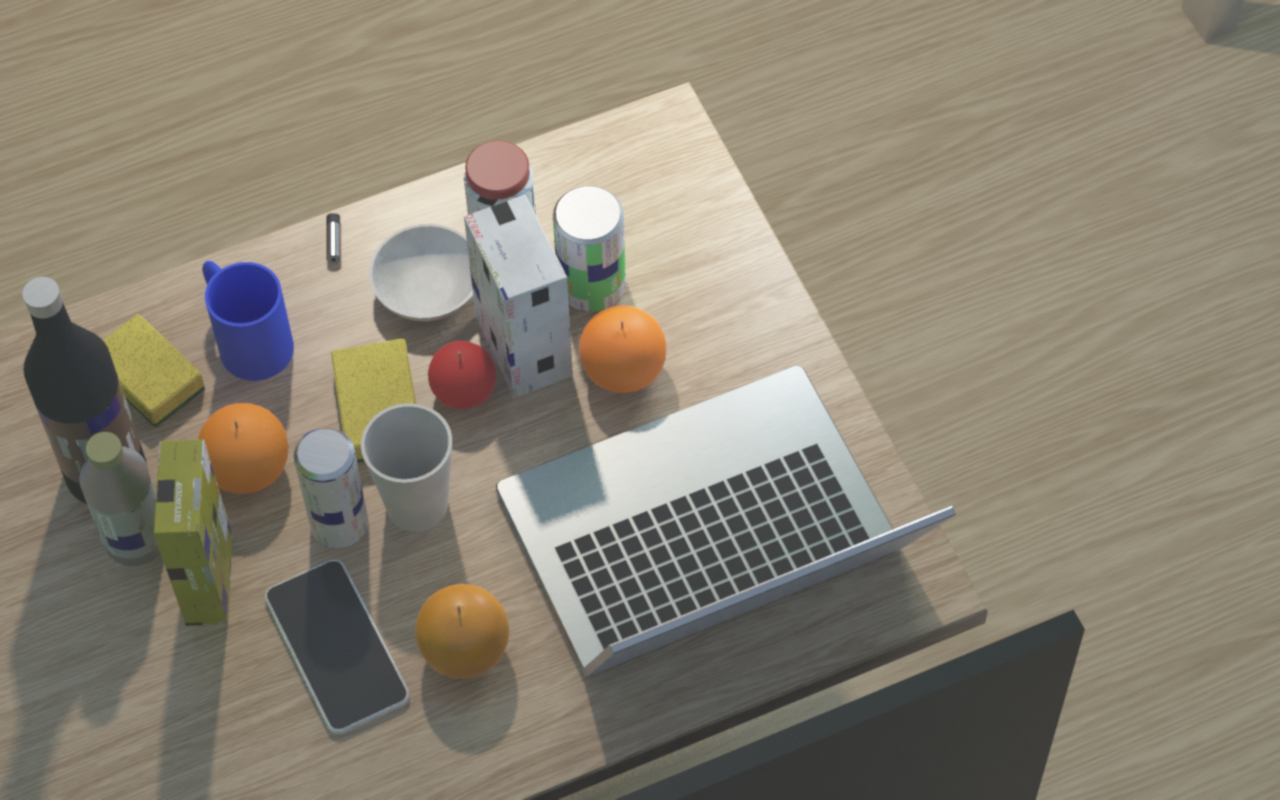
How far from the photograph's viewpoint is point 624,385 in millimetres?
2523

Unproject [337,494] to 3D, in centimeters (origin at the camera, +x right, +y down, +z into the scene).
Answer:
(-26.5, 8.3, 239.7)

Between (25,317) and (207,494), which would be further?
(25,317)

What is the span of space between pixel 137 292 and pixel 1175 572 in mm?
1289

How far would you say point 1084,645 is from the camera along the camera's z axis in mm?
3162

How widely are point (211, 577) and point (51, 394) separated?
208 mm

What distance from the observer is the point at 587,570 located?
2.456m

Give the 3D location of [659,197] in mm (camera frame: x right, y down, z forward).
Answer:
(19, -198, 2679)

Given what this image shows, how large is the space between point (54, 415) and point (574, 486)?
18.51 inches

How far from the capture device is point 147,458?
8.316ft

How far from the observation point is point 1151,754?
3.091m

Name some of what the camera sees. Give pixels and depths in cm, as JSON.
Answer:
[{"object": "box", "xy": [193, 532], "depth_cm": 229.6}, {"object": "phone", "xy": [337, 647], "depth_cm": 242.4}]

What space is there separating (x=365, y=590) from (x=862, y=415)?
1.602ft

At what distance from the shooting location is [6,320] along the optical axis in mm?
3410

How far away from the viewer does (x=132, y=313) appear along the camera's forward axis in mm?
2617

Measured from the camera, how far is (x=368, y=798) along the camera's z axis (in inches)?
92.85

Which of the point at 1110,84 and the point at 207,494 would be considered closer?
the point at 207,494

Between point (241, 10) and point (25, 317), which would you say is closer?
point (25, 317)
